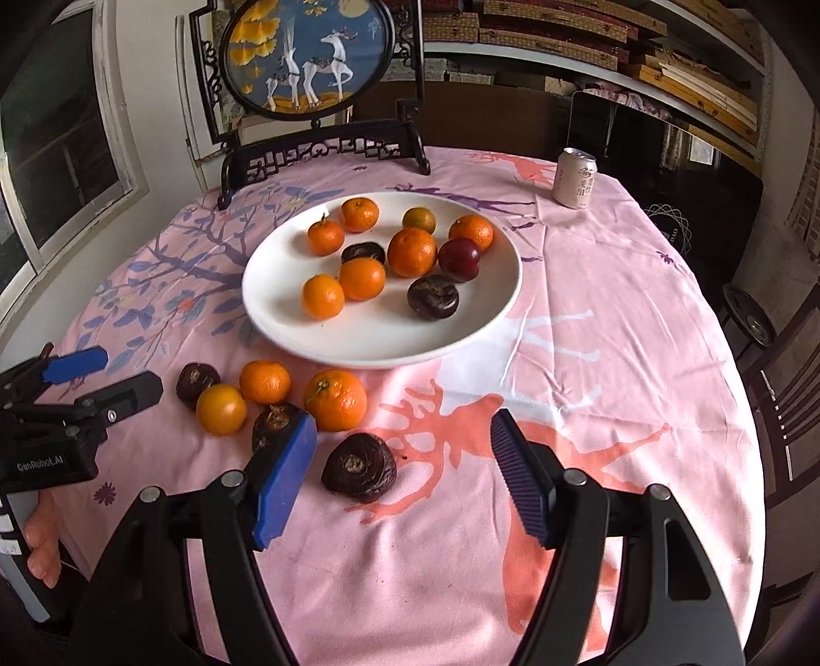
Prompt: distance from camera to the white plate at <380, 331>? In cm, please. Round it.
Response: Close to 25 cm.

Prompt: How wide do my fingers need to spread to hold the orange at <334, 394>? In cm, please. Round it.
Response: It measures about 4 cm.

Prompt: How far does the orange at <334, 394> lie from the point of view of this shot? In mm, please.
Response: 180 mm or so.

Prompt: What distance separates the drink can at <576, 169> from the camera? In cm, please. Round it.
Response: 37 cm.

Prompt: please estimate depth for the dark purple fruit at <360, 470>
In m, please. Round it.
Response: About 0.16 m.

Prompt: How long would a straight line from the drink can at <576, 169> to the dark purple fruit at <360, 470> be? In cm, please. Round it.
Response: Best guess: 47 cm.

